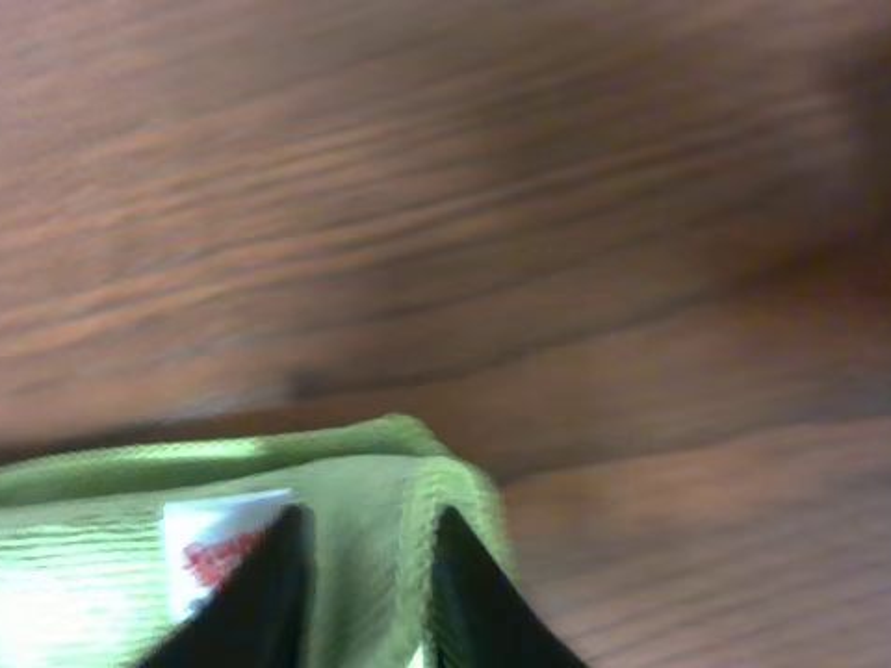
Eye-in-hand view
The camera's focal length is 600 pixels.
<question>In which direction and by how much should the end effector translate sideways to align with the small white tag @ <214, 527> (cm)?</question>
<answer>From here, 3.1 centimeters to the left.</answer>
<question>Would the small white tag @ <214, 527> remain out ahead of the end effector after it moves 5 centimeters forward? (Y/N)</question>
<answer>N</answer>
